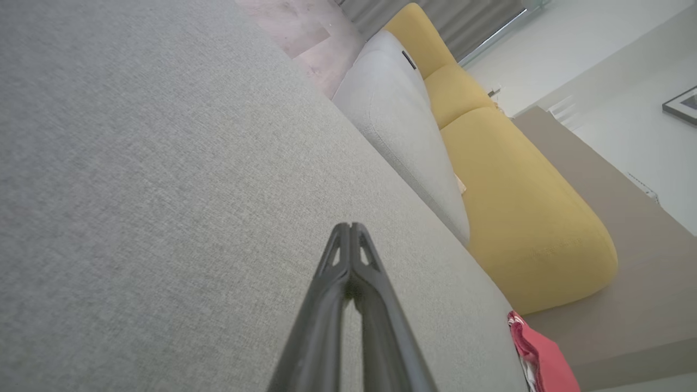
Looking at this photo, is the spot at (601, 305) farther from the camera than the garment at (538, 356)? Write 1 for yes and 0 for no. 1
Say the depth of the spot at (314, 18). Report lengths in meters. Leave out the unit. 1.983
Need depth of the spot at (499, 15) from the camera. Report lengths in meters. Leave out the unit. 2.979
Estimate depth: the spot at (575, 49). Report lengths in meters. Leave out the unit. 1.791
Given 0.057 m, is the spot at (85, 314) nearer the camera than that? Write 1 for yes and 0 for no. 0
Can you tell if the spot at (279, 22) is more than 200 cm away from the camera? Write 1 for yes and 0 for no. 0
